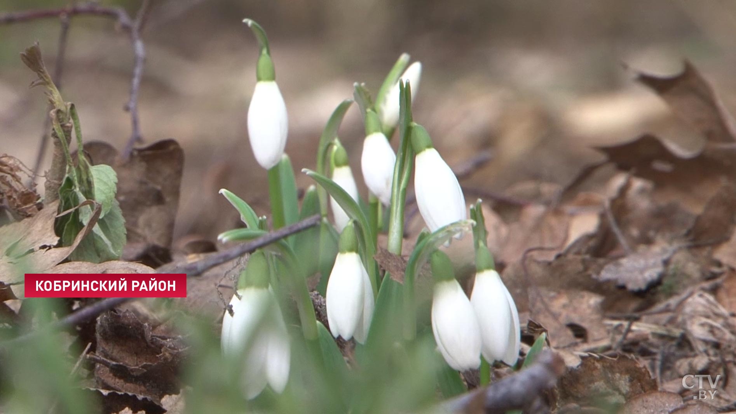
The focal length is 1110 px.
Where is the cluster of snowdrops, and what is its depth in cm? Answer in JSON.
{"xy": [358, 243], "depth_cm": 29.5}
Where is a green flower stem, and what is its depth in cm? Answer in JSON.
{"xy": [401, 173], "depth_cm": 31.0}
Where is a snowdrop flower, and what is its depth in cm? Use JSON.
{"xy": [266, 108], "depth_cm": 32.4}
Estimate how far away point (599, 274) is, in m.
0.413
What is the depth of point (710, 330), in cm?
37.6
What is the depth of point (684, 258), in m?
0.428
